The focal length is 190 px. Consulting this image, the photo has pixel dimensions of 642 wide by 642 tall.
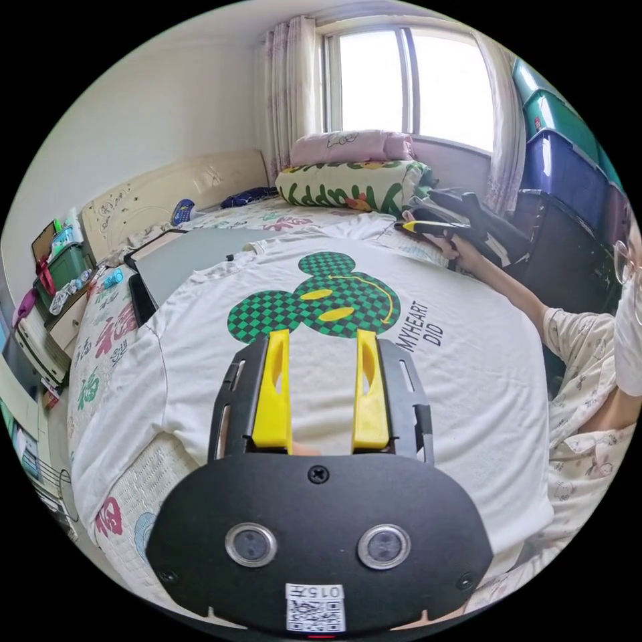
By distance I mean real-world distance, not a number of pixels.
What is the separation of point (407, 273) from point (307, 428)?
467 millimetres

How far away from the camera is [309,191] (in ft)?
4.351

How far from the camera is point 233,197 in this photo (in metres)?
1.854

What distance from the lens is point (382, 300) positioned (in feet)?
1.304

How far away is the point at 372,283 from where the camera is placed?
44.7 cm

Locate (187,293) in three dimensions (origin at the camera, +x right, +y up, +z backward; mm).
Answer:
(-398, 96, -459)

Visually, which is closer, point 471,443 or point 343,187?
point 471,443

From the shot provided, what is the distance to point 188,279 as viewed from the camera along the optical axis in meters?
0.501

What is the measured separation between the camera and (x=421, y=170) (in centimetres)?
87.5

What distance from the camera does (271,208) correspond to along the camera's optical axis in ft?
4.761

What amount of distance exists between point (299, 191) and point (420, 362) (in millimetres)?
1689

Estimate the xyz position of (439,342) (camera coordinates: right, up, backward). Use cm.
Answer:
(21.8, -3.0, -31.1)

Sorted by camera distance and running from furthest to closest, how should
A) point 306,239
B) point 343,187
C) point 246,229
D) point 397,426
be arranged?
point 343,187, point 246,229, point 306,239, point 397,426

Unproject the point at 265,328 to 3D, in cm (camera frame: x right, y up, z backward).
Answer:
(-10.9, -0.5, -34.6)

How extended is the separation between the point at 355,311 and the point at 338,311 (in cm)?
3.4

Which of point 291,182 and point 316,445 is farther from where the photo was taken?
point 291,182

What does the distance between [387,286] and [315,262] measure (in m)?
0.221

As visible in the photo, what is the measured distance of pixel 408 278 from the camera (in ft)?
1.527

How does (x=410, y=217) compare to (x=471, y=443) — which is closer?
(x=471, y=443)

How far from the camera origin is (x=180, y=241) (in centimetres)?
101.7

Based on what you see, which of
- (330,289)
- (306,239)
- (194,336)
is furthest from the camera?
(306,239)

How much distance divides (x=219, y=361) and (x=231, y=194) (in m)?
2.913

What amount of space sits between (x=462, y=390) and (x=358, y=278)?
13.52 inches
